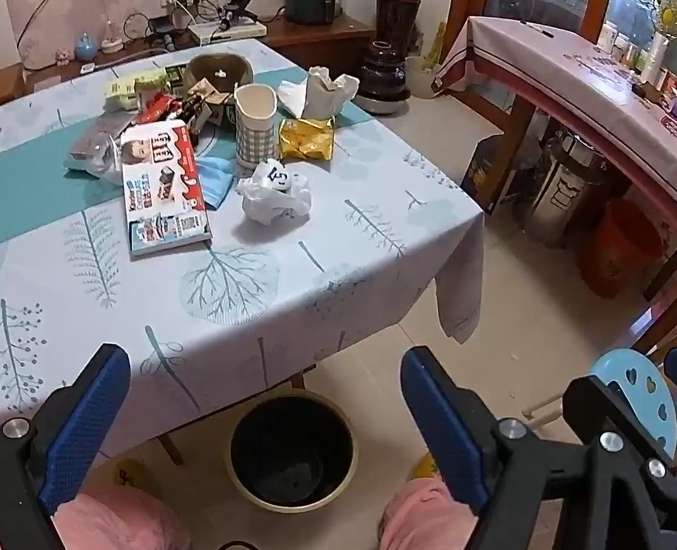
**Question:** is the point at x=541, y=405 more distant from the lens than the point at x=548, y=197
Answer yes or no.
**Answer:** No.

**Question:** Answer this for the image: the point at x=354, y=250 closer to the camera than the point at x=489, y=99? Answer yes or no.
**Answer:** Yes.

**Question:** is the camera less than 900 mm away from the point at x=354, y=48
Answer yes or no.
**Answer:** No.

